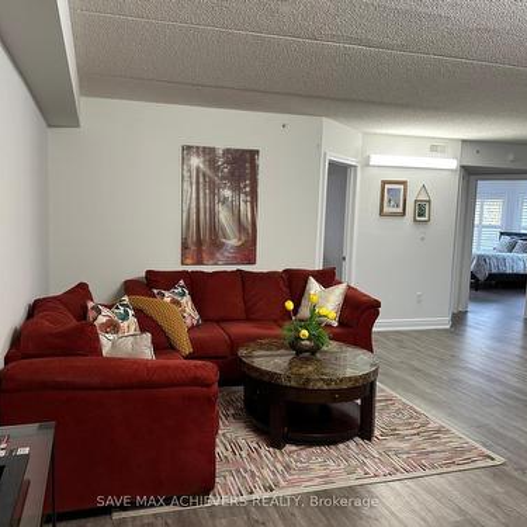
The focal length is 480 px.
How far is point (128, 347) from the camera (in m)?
2.72
